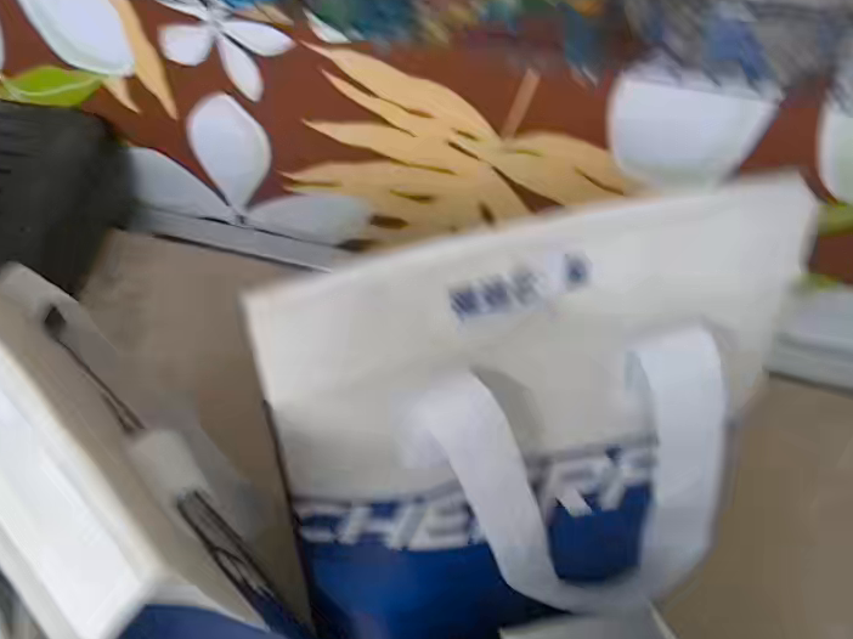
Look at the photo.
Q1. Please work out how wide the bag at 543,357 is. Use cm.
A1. Approx. 17.6 centimetres.

